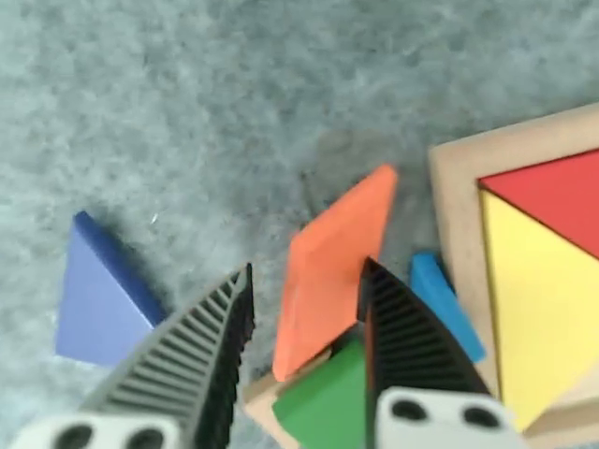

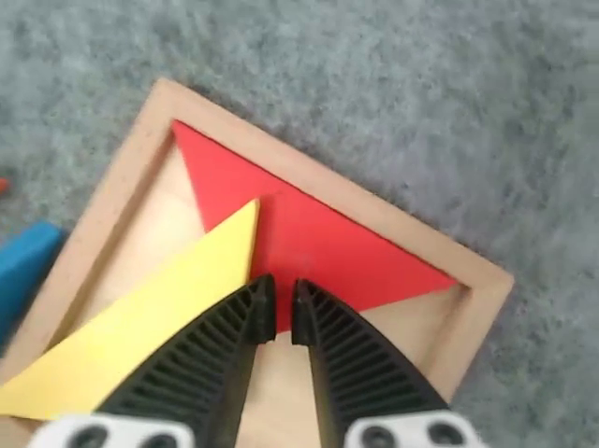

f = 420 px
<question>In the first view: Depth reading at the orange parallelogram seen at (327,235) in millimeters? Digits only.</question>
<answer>101</answer>
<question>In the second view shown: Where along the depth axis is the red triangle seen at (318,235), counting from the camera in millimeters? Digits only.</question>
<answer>132</answer>
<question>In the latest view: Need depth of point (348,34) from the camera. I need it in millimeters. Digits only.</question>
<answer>140</answer>
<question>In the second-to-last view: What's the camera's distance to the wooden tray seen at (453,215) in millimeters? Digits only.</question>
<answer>107</answer>
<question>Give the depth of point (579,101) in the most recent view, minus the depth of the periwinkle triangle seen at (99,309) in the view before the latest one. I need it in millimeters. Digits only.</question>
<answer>25</answer>
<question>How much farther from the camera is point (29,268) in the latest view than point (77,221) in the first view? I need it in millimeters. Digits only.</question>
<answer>24</answer>
